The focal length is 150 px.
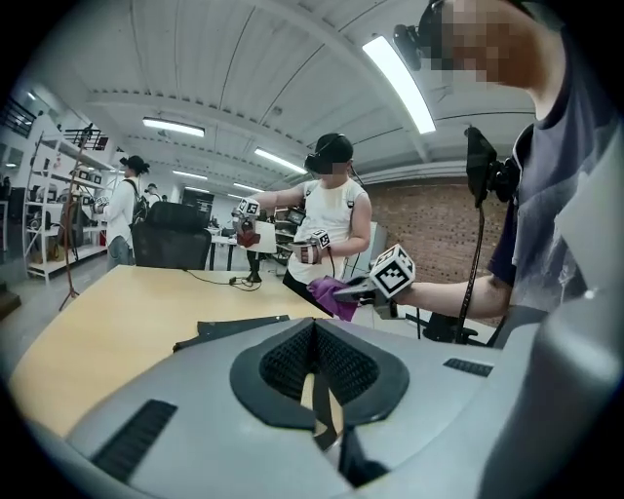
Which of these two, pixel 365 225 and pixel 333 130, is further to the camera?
pixel 333 130

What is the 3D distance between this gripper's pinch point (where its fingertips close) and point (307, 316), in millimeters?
535

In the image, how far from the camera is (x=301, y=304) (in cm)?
69.1

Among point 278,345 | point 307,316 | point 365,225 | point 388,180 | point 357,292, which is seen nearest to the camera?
point 278,345

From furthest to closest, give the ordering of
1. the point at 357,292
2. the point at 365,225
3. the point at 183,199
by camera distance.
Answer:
the point at 183,199
the point at 365,225
the point at 357,292

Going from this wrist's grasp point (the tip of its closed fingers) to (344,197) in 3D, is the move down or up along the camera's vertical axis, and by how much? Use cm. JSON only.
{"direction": "up", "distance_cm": 32.0}

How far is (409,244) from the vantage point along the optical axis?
241.5 centimetres

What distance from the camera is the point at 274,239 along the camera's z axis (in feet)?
2.84

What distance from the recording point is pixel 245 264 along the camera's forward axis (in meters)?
3.77

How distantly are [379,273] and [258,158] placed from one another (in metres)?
4.39

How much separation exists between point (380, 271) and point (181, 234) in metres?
1.11

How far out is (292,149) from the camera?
2.60 meters

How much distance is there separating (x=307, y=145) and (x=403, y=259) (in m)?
3.30

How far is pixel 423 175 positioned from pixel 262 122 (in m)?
3.00

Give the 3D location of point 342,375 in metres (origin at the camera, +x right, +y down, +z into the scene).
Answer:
(0.018, 0.077, 0.072)

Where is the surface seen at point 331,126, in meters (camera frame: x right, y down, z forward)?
(0.321, -2.026, 2.016)

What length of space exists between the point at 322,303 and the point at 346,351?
1.072 feet

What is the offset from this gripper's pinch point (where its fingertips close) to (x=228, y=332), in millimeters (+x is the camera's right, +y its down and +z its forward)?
(-252, 193, 250)

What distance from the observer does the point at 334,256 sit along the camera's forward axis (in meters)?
0.73

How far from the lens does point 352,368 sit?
6.6 cm

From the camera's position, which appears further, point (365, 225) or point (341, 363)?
point (365, 225)

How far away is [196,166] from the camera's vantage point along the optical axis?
394.7cm

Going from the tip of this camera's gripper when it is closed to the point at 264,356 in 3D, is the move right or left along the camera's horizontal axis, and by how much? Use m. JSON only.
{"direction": "left", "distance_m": 0.031}

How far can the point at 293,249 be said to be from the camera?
667 mm

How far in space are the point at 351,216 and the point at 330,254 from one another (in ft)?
0.77

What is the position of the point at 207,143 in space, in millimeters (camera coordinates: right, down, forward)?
(-2596, -2585, 2710)

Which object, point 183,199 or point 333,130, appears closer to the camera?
point 333,130
